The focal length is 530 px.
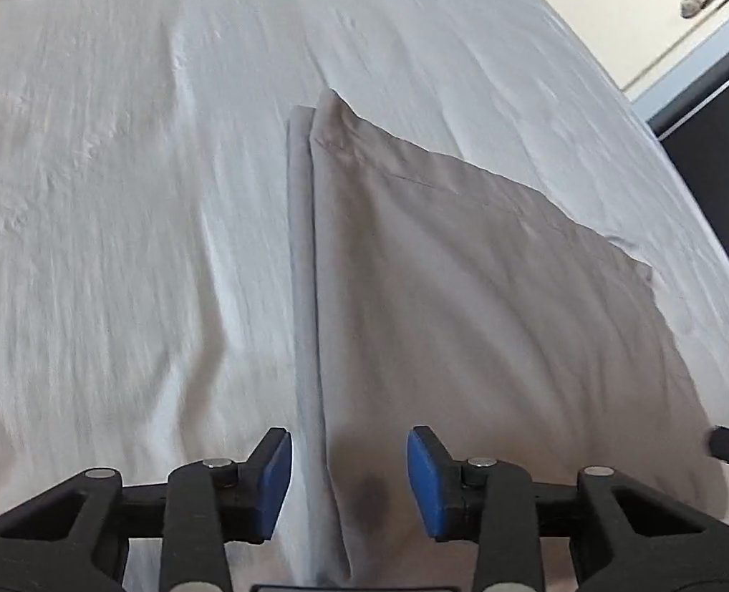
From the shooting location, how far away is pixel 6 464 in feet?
0.45

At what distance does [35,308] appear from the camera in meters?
0.17

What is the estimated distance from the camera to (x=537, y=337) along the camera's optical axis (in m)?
0.29

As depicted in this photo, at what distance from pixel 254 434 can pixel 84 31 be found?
0.785 ft

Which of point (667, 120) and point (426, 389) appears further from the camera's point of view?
point (667, 120)

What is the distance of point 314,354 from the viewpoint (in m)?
0.23

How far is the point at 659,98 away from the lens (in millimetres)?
1686

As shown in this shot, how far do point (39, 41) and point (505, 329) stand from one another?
0.30 meters

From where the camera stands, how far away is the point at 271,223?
0.25 meters

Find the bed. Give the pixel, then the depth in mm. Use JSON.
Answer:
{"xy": [51, 137], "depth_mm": 204}

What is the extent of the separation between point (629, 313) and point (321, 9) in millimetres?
355

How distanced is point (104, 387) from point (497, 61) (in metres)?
0.56

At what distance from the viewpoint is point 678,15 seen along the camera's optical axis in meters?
1.57

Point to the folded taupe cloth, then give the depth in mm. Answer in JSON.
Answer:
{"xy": [467, 294], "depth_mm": 278}

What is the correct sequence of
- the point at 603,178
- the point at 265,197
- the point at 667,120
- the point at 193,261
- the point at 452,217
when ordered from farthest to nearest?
the point at 667,120, the point at 603,178, the point at 452,217, the point at 265,197, the point at 193,261

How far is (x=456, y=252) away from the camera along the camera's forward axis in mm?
291

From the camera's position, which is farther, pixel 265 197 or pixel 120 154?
pixel 265 197

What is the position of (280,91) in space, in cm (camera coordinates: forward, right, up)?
(30.9, -5.1, 12.6)

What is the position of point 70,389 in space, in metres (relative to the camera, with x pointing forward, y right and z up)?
(0.164, -0.103, -0.032)
